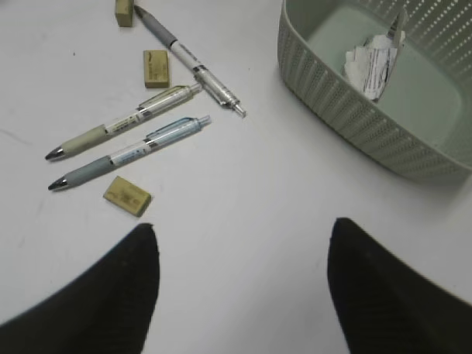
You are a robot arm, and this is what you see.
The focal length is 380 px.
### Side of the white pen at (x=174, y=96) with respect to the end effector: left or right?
I'm going with left.

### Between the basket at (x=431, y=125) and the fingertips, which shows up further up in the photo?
The basket at (x=431, y=125) is further up in the photo.

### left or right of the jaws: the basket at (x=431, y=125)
right

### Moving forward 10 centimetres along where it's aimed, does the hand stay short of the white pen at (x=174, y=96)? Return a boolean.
True

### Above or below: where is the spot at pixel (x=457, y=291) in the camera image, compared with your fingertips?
In the camera image, the spot at pixel (x=457, y=291) is below the fingertips.

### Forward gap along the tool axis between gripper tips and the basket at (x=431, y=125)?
9.9 inches more.

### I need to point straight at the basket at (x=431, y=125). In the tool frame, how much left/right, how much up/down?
Move 7.2 inches to the right and 1.6 inches down.

